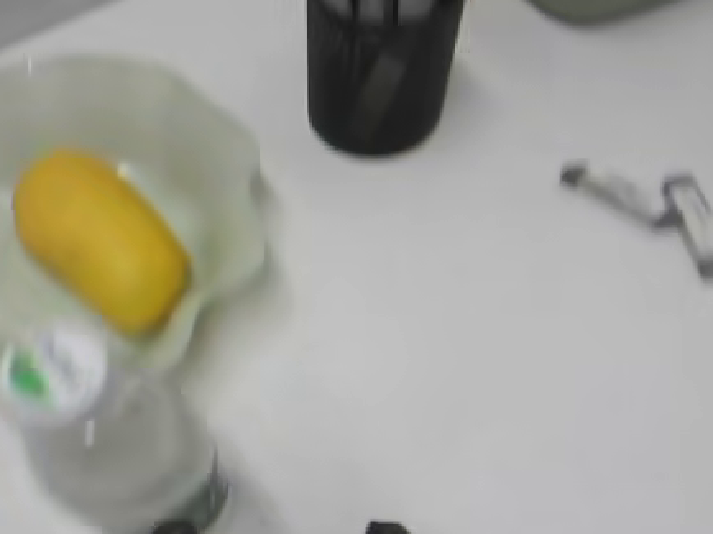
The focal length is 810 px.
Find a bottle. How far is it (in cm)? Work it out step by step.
Position in the image: (119, 447)
Opposite edges: (62, 501), (153, 376)
Size in the image = sqrt((153 - 62)^2 + (501 - 376)^2) = 155 px
Physical size: about 5.2 cm
Distance from the camera = focal length * physical size / size in the image = 810 * 5.2 / 155 = 27.2 cm
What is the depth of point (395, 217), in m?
0.44
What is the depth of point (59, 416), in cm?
21.3
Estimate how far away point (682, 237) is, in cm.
41.7
